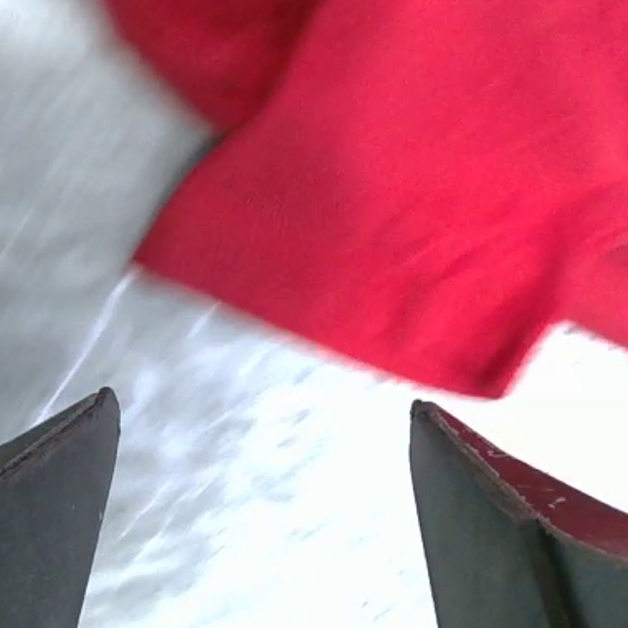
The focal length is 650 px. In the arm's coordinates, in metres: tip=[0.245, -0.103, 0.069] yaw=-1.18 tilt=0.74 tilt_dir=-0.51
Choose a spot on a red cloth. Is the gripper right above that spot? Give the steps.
Red cloth: pixel (498, 136)
Spot straight below the gripper: (152, 321)
Error right in the image ≈ 0.137 m
Error up in the image ≈ 0.044 m
Image right, in the arm's axes = (cos(yaw), sin(yaw)) = (cos(-1.18), sin(-1.18)) = (0.381, -0.925)
Image up, in the arm's axes = (-sin(yaw), cos(yaw)) = (0.925, 0.381)
Move = error right · image right + error up · image up = 0.137 · (0.381, -0.925) + 0.044 · (0.925, 0.381) = (0.093, -0.110) m
Target = tip + move = (0.245, -0.103) + (0.093, -0.110) = (0.338, -0.213) m
Distance to move = √(0.093² + (-0.110)²) = 0.144 m
Lined up (within 0.02 m)? 0.144 ≥ 0.02, so no
